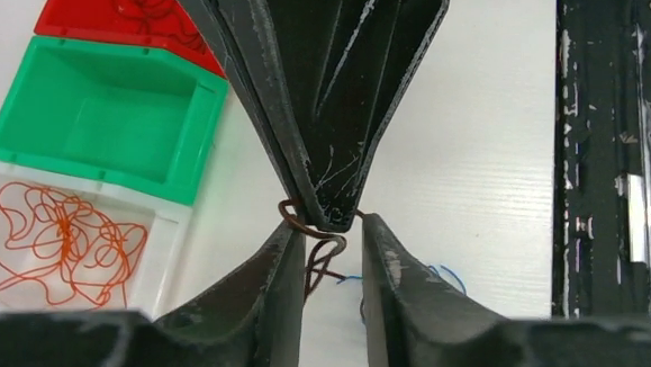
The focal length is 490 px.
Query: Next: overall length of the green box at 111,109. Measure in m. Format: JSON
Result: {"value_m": 0.184}
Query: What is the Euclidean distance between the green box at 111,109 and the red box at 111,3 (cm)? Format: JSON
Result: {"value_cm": 11.8}
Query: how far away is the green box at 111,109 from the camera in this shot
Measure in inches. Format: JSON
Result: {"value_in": 19.6}
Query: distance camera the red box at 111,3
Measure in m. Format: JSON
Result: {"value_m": 0.518}
